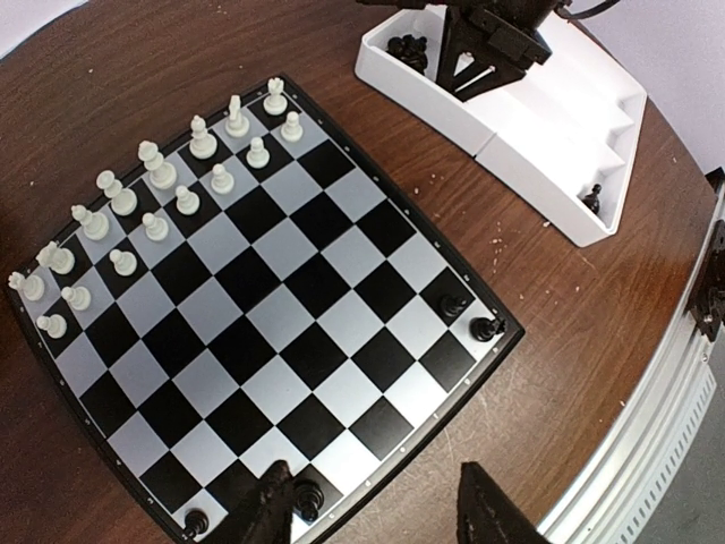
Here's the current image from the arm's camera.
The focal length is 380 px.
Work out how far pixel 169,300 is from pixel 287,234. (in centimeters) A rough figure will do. 9 centimeters
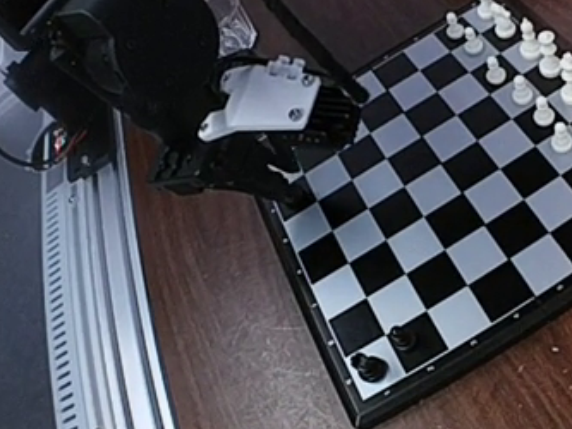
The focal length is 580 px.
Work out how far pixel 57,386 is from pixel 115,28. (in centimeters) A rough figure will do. 38 centimeters
